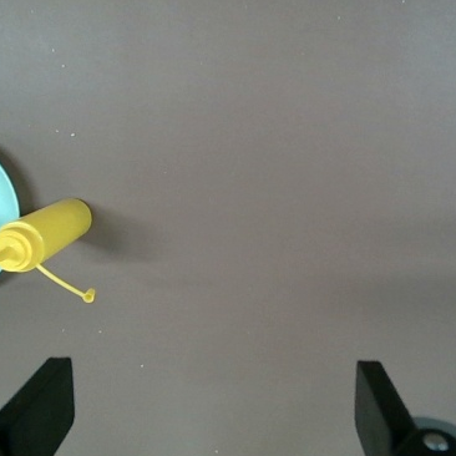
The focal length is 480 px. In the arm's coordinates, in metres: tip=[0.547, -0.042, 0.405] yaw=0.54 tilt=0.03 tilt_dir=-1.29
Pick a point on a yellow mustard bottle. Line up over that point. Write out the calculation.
Yellow mustard bottle: pixel (36, 237)
Going straight down, the gripper lands at: (240, 198)
Gap right in the picture: about -0.182 m
Gap up in the picture: about -0.012 m
Picture right, in the arm's axes = (cos(yaw), sin(yaw)) = (cos(0.54), sin(0.54)) = (0.858, 0.514)
Picture up, in the arm's axes = (-sin(yaw), cos(yaw)) = (-0.514, 0.858)
Move = gap right * picture right + gap up * picture up = -0.182 * (0.858, 0.514) + (-0.012) * (-0.514, 0.858) = (-0.150, -0.104) m
Target = tip + move = (0.547, -0.042) + (-0.150, -0.104) = (0.397, -0.146) m
Length of the move = sqrt((-0.150)^2 + (-0.104)^2) = 0.183 m
Already lined up (within 0.02 m)? 0.183 >= 0.02, so no
